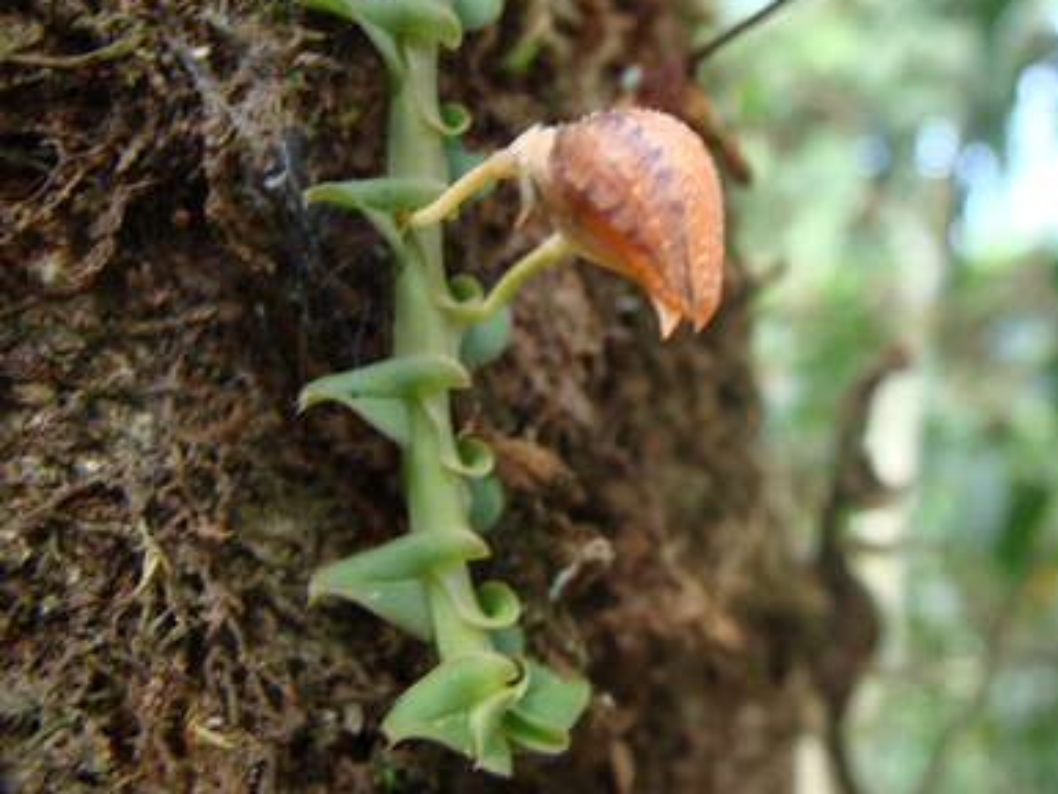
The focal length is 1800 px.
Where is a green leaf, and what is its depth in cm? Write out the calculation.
Location: (399, 559)
Edges: (311, 581), (482, 539)
Size in the image = √((482 - 311)² + (581 - 539)²) = 176 px
Actual size ≈ 1.0 cm
Depth = focal length × actual size / size in the image = 1800 × 1.0 / 176 = 10.2 cm
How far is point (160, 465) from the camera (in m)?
0.10
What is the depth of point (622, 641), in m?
0.14
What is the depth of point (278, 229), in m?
0.11
